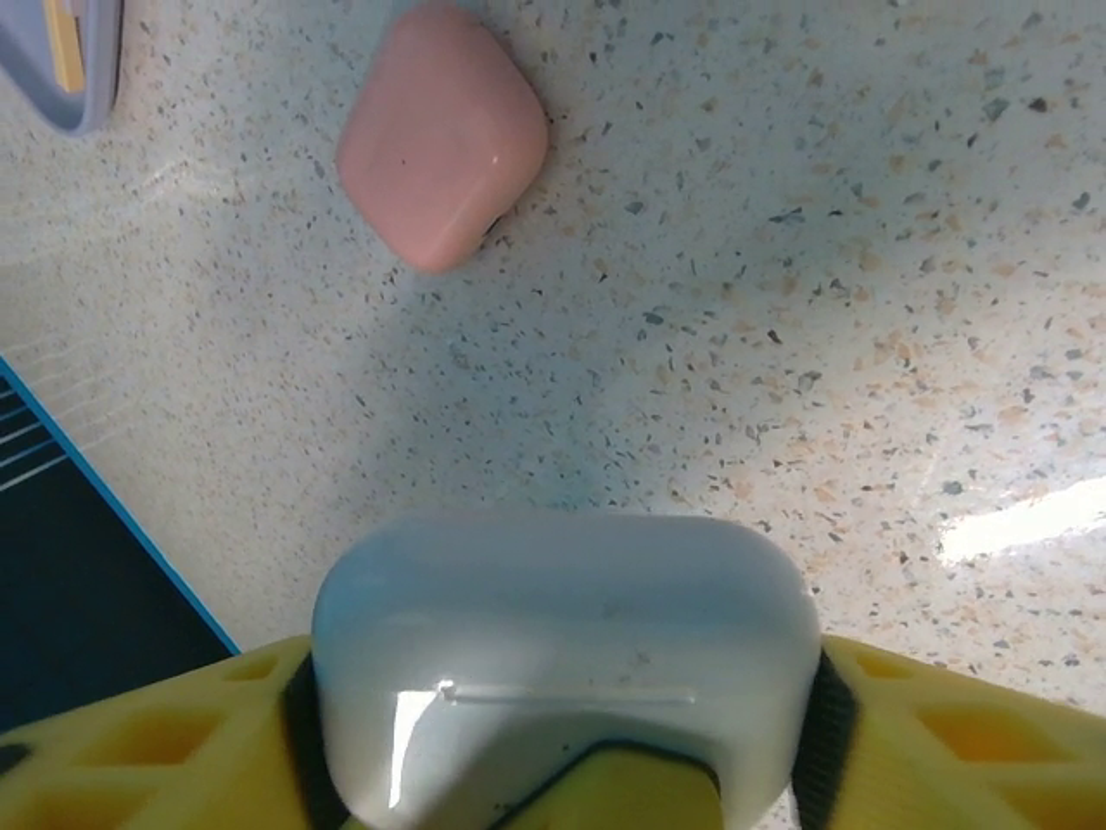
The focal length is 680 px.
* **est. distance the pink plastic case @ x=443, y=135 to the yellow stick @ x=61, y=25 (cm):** 18.8
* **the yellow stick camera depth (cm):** 23.4
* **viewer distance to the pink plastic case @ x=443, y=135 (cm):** 14.6
